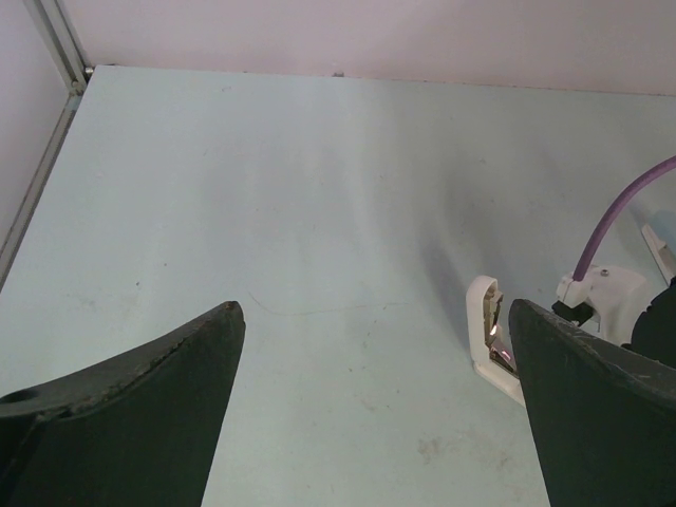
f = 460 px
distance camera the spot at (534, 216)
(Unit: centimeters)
55.2
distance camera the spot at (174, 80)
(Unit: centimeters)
65.8
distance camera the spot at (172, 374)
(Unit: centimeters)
10.1
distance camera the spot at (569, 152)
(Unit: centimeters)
62.7
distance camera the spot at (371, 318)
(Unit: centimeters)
46.1
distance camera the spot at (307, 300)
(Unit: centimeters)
46.9
